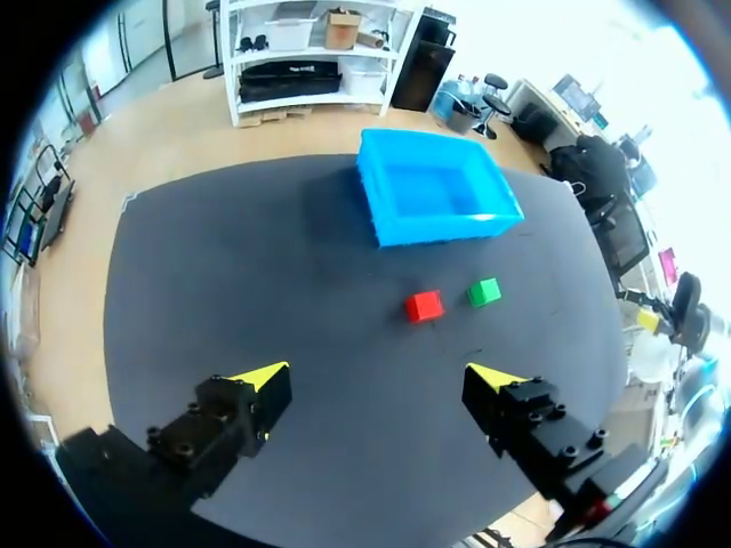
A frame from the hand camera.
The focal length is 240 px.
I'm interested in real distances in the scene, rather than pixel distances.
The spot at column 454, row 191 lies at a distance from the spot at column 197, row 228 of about four hundred fourteen millimetres.
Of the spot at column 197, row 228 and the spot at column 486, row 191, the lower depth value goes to the spot at column 197, row 228.
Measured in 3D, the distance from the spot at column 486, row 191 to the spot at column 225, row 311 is four hundred thirty-seven millimetres.
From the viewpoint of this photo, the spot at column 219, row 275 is two hundred fifty-five millimetres away.
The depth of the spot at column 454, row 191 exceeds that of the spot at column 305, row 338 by one hundred twenty-six millimetres.
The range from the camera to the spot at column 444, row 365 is two hundred eighty-one millimetres.
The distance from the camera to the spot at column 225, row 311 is two hundred forty-four millimetres.
